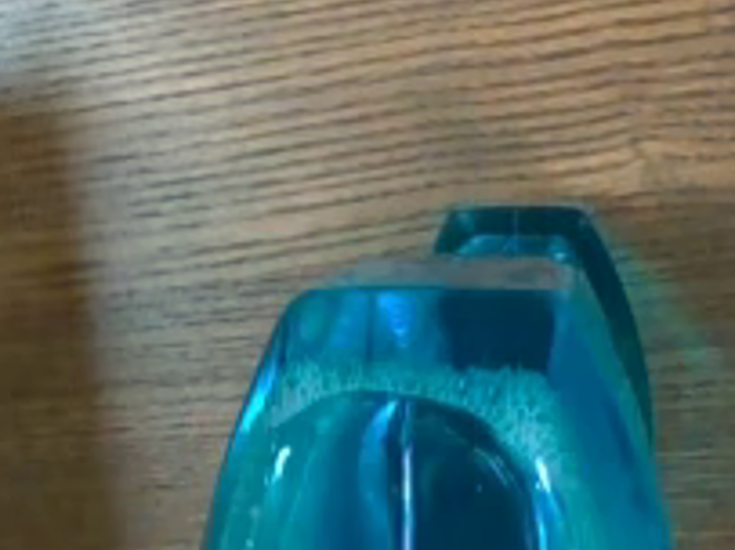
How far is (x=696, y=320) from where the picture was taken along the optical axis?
204 mm

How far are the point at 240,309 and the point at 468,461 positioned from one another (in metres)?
0.147

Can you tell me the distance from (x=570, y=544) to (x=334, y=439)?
0.058 ft

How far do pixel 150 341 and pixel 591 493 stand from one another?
0.517 ft

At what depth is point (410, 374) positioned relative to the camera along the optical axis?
8.3 centimetres

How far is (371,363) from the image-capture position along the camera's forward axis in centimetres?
8.5

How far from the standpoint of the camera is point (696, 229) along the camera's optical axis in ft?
0.662

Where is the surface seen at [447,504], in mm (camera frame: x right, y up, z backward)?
(6, -15, -80)

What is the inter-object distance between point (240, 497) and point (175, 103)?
148 millimetres

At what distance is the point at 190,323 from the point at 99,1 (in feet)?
0.209

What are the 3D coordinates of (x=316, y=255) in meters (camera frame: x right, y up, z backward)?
(-0.009, 0.004, -0.219)

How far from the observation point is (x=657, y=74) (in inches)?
7.90

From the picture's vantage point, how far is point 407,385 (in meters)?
0.083

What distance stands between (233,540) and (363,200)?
0.443 ft

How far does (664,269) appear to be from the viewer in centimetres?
20.4

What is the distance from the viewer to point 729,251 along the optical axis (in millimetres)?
201

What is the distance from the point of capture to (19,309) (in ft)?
0.772

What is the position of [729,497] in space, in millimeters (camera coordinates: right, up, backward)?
(64, -39, -206)
